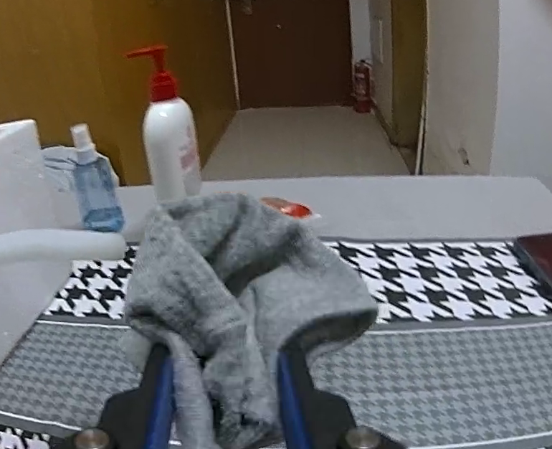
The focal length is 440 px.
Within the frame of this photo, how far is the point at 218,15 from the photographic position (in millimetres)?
3160

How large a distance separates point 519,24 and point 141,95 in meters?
1.44

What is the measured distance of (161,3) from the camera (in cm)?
190.3

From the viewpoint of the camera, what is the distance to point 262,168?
2.66 metres

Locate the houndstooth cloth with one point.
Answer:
(439, 366)

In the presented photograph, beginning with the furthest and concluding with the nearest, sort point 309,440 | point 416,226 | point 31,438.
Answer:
point 416,226, point 31,438, point 309,440

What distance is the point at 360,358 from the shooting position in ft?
0.98

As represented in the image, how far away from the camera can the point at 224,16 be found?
3.42 metres

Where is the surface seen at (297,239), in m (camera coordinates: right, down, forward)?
(0.007, 0.005, 0.139)

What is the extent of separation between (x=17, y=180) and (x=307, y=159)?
2.52m

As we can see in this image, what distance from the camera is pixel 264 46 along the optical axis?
3.67m

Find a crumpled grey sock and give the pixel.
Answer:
(239, 286)

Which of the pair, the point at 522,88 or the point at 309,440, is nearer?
the point at 309,440

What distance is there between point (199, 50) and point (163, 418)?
111.78 inches

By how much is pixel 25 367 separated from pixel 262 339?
0.883ft

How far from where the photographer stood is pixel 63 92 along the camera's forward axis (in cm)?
139.2

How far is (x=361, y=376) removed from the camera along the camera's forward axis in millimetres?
281

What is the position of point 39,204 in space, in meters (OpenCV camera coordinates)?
(-0.209, -0.020, 0.351)

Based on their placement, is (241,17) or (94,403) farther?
(241,17)
